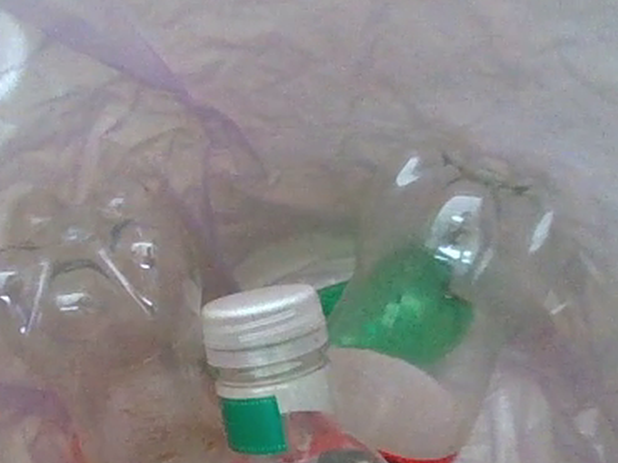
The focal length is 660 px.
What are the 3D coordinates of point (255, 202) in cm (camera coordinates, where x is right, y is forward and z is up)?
(-2.3, 27.5, 1.2)

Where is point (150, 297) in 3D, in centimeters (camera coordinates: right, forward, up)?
(-4.6, 18.5, -1.9)

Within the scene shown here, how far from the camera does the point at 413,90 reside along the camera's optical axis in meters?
0.228

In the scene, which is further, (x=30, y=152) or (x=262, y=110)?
(x=262, y=110)

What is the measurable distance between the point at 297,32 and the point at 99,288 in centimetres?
9.5

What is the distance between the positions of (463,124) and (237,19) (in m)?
0.092

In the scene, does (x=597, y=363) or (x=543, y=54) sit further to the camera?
(x=597, y=363)

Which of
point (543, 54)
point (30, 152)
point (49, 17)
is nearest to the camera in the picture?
point (49, 17)

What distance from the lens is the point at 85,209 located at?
0.190 m

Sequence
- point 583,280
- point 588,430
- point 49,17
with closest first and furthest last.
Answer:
point 49,17 → point 583,280 → point 588,430

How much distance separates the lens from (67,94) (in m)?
0.169

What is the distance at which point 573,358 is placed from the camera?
0.991ft

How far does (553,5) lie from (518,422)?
0.236 meters

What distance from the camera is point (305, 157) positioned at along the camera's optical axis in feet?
0.833

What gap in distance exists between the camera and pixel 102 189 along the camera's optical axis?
198 millimetres

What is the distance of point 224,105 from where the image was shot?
0.210m

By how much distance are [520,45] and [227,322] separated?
121 mm

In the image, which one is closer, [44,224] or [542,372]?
[44,224]

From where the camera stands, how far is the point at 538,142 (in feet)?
0.758

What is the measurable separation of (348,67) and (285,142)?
38mm

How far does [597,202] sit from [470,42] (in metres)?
0.071

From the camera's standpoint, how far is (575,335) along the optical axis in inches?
11.48

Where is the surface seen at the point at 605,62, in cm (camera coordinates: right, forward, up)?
(8.2, 19.5, 4.7)
